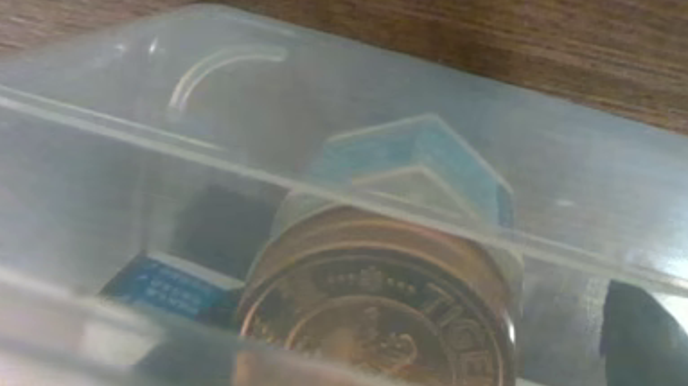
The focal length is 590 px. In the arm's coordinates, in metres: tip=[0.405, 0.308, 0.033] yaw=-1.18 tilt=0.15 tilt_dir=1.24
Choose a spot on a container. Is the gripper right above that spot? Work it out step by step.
Container: pixel (119, 146)
Where the gripper would land: (424, 207)
Error right in the picture ≈ -0.072 m
Error up in the picture ≈ 0.011 m
Picture right, in the arm's axes = (cos(yaw), sin(yaw)) = (cos(-1.18), sin(-1.18)) = (0.381, -0.925)
Picture up, in the arm's axes = (-sin(yaw), cos(yaw)) = (0.925, 0.381)
Move = error right · picture right + error up · picture up = -0.072 · (0.381, -0.925) + 0.011 · (0.925, 0.381) = (-0.017, 0.071) m
New position = tip + move = (0.405, 0.308) + (-0.017, 0.071) = (0.388, 0.379) m
Distance to move = √((-0.017)² + 0.071²) = 0.073 m
Lined up (within 0.02 m)? 0.073 ≥ 0.02, so no
